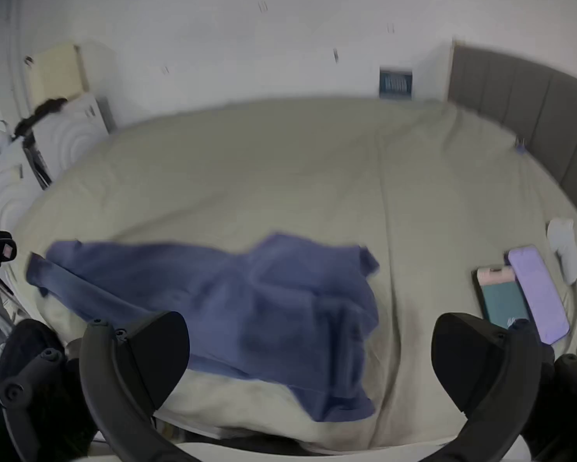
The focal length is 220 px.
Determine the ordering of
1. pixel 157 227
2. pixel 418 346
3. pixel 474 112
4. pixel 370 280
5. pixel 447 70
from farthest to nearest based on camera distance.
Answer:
pixel 447 70, pixel 474 112, pixel 157 227, pixel 370 280, pixel 418 346

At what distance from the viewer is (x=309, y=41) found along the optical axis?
0.790 m

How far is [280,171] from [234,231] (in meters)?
0.164

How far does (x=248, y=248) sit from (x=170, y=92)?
1.309 m

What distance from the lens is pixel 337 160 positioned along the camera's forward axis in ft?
1.410

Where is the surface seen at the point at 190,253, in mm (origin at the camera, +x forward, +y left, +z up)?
(303, 142, -35)

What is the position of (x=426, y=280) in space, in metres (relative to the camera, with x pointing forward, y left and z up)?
(0.238, -0.170, -0.067)

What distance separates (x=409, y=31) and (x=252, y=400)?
1355 mm

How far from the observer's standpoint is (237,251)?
0.308 meters

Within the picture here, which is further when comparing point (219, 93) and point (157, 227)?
point (219, 93)

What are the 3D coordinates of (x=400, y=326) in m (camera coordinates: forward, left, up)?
(0.211, -0.121, -0.109)

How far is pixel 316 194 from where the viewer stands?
1.207 feet

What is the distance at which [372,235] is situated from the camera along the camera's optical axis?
298 millimetres

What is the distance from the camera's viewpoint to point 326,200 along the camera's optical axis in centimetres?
35.6

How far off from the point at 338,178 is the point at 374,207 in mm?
96

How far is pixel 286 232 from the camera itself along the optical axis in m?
0.323

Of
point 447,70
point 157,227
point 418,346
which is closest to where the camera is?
point 418,346

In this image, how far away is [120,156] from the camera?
668mm

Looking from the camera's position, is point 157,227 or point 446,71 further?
point 446,71

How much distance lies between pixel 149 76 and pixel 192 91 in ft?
1.160

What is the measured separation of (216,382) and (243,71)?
1.243 meters

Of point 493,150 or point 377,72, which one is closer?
point 493,150

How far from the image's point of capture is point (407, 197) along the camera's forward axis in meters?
0.334
